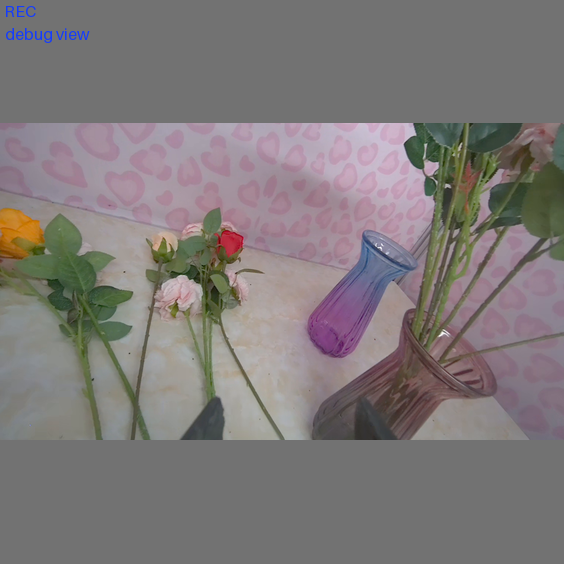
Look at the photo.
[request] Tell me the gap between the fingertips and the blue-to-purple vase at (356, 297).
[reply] The blue-to-purple vase at (356, 297) is 0.361 meters away.
